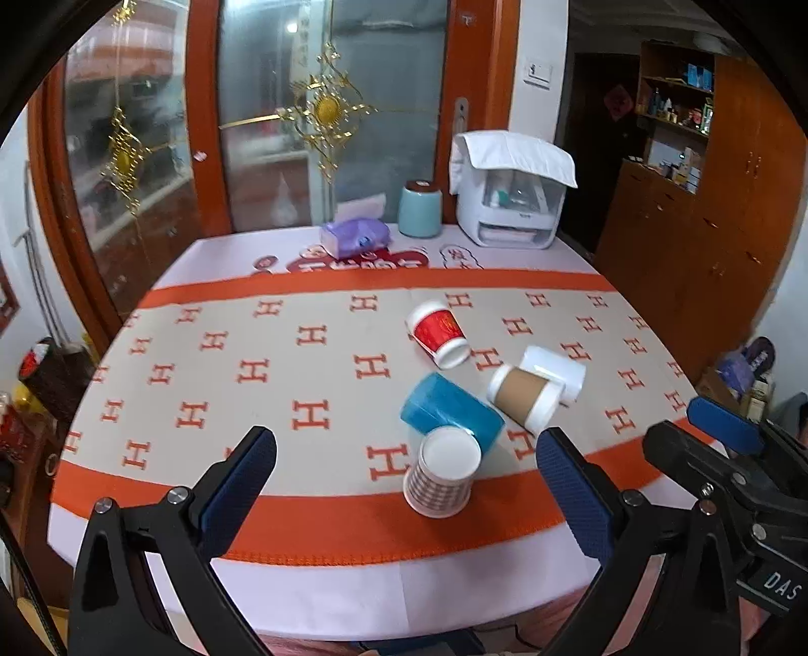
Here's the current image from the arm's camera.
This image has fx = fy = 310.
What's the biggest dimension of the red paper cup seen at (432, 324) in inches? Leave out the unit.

3.9

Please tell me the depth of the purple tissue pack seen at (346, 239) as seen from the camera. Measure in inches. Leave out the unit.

24.9

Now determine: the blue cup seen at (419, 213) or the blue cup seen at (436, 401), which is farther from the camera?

blue cup seen at (419, 213)

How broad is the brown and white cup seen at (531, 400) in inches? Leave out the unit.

2.4

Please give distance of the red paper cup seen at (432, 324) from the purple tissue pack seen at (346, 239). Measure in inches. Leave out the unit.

13.1

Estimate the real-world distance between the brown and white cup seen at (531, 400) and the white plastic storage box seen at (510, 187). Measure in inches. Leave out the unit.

22.1

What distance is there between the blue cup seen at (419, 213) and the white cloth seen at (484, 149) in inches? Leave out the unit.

8.9

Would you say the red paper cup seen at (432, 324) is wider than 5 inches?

no

